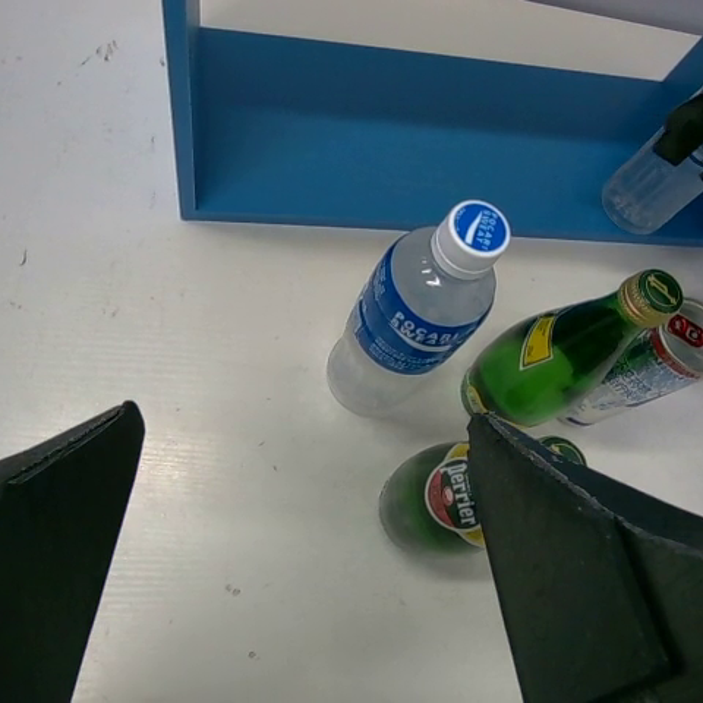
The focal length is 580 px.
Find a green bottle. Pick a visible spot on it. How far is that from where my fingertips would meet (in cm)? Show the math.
Where the fingertips would meet: pixel (303, 423), depth ≈ 14.9 cm
Green bottle: pixel (426, 504), depth ≈ 31.5 cm
Forward = object depth - fingertip depth = 31.5 - 14.9 = 16.6 cm
Right of the fingertips ≈ 6.2 cm
Down from the fingertips ≈ 6.5 cm
Distance = sqrt(forward^2 + right^2 + down^2) = sqrt(16.6^2 + 6.2^2 + 6.5^2) = 18.9 cm
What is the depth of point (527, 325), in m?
0.37
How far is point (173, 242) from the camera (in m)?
0.45
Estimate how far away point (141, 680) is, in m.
0.34
